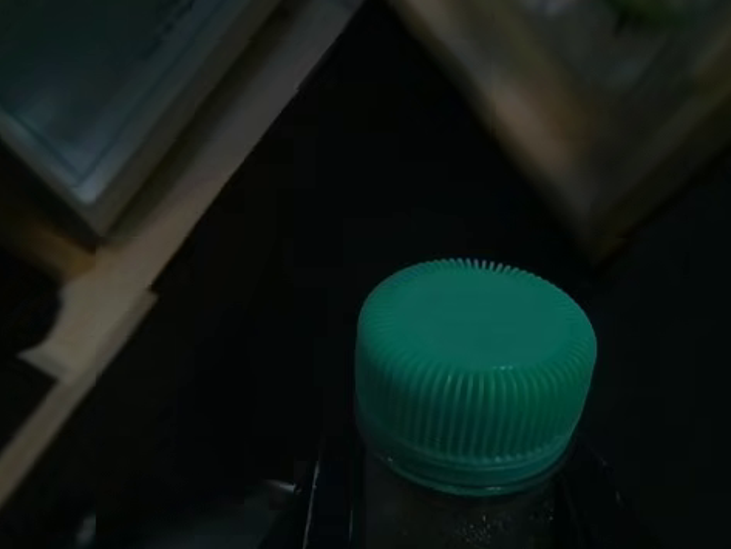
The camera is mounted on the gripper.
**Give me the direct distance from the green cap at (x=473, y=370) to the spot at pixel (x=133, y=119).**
68 cm

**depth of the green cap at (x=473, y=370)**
7 cm

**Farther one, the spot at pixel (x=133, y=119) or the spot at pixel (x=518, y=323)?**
the spot at pixel (x=133, y=119)

